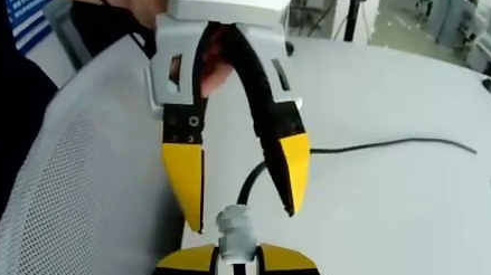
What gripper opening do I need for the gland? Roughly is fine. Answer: 2cm
